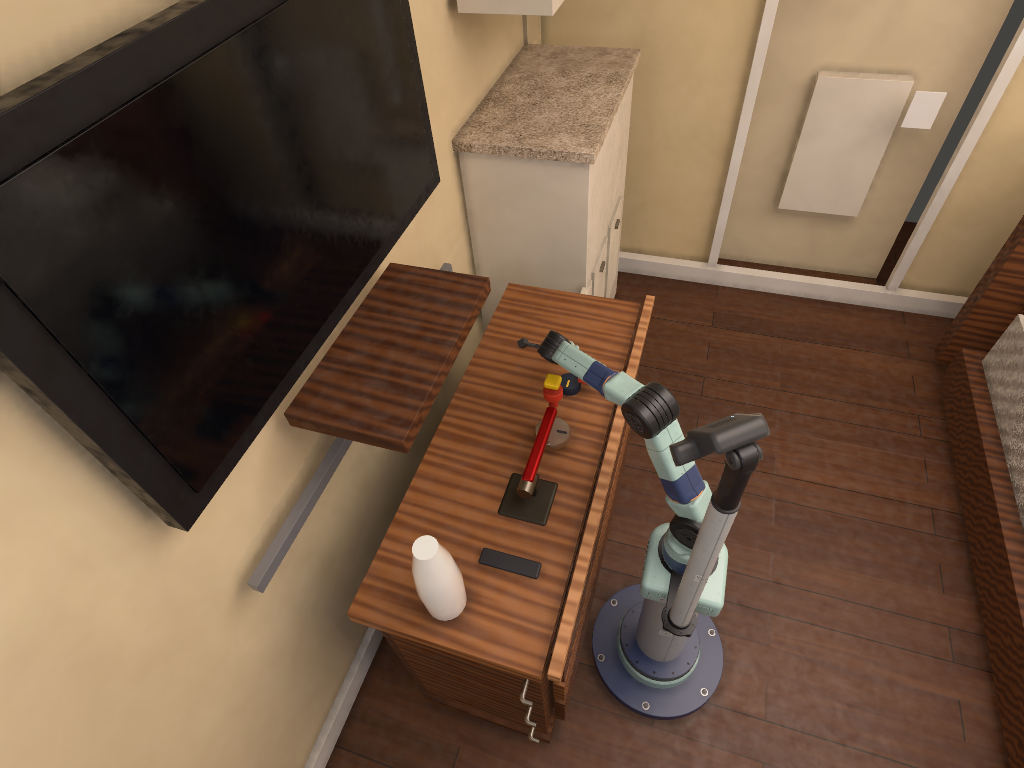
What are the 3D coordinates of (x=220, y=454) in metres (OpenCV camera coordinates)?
(-0.584, 0.141, 1.191)

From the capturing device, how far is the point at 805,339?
10.634 feet

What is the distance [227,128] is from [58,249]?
1.241ft

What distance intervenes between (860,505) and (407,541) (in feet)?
6.744

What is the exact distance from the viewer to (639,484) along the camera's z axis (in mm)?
2726

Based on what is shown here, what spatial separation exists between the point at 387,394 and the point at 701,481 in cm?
79.0

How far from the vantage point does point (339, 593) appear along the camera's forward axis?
1997 mm

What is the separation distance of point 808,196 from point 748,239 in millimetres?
434

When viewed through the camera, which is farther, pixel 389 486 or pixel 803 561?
pixel 803 561

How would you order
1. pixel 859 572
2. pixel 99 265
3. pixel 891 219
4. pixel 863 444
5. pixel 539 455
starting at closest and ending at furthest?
pixel 99 265
pixel 539 455
pixel 859 572
pixel 863 444
pixel 891 219

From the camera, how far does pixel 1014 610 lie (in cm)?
202.0

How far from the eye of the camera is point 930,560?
7.885 feet

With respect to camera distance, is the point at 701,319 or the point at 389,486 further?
the point at 701,319

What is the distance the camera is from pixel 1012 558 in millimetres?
2107

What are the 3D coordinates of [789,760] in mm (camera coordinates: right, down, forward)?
(933, 1265, 1996)

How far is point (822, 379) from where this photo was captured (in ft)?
10.011

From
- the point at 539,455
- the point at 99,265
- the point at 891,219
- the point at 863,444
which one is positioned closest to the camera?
the point at 99,265

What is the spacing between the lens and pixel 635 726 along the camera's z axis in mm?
2093

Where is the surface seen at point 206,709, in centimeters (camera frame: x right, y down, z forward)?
(-74.3, 79.2, 144.5)

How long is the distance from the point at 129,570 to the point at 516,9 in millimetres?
1862

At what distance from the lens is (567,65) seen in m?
2.529

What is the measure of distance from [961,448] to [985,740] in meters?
1.148

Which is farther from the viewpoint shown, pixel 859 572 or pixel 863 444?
pixel 863 444
